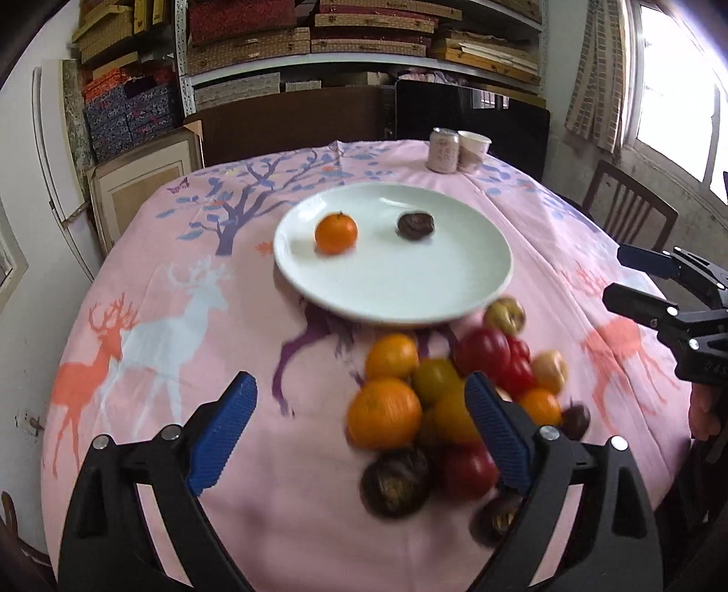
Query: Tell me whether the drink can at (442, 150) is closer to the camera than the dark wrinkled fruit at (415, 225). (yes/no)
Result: no
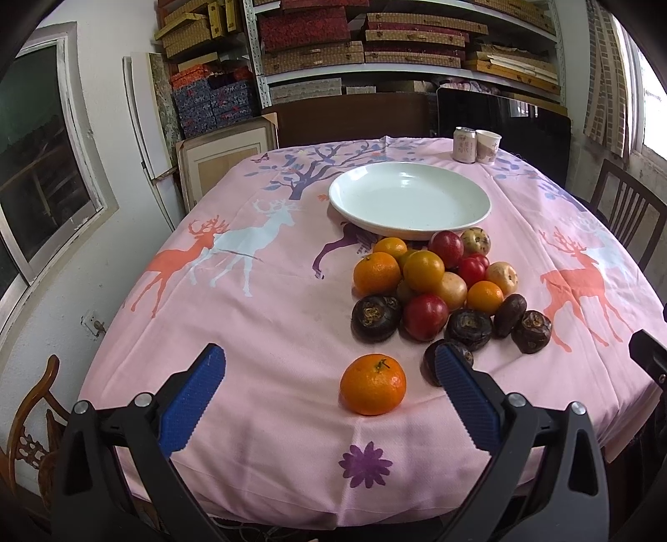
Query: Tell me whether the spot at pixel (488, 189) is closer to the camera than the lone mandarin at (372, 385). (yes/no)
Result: no
